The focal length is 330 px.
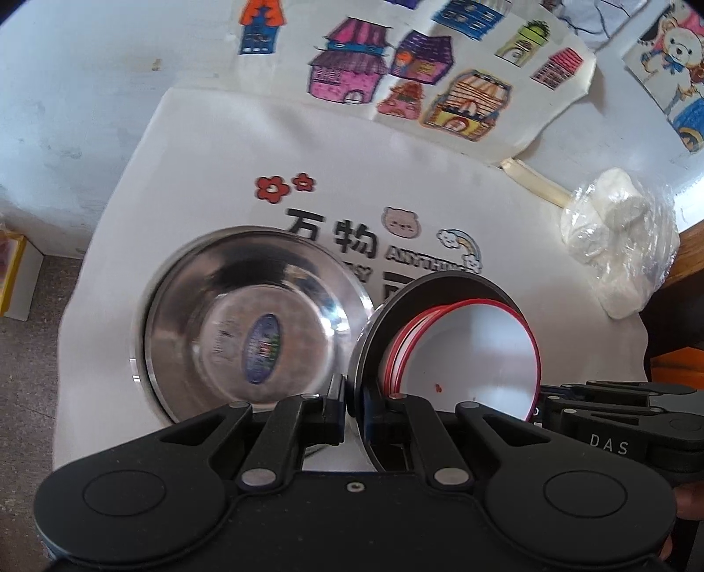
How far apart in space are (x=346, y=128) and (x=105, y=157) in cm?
39.0

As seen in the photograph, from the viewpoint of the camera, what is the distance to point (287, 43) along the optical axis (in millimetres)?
246

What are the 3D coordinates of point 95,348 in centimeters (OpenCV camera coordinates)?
(-19.5, 3.4, 18.8)

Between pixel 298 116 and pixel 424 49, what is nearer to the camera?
pixel 424 49

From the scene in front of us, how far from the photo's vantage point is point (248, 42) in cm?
23.9

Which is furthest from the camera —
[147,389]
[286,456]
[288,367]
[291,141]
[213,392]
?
[291,141]

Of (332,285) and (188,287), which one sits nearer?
(188,287)

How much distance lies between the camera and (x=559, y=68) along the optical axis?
232mm

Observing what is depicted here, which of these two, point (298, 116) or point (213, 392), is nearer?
point (213, 392)

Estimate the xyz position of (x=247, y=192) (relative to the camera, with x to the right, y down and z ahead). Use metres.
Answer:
(-0.095, -0.098, 0.269)

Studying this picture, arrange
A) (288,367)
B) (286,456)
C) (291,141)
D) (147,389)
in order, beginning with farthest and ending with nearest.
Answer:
(291,141) → (288,367) → (147,389) → (286,456)

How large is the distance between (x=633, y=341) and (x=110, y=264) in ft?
2.28

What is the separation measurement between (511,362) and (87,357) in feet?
0.94

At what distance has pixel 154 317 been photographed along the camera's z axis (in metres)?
0.19

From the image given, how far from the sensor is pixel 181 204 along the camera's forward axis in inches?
9.69

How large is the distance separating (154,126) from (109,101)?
0.14 m

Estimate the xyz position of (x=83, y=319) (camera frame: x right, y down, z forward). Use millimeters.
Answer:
(-210, 12, 189)

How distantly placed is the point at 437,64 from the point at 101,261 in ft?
1.20

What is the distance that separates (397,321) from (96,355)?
0.717 feet

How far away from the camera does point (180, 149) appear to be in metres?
0.26

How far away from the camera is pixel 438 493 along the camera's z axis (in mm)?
54

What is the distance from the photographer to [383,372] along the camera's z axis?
14.1 cm

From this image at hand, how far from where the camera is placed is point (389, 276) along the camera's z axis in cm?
28.9
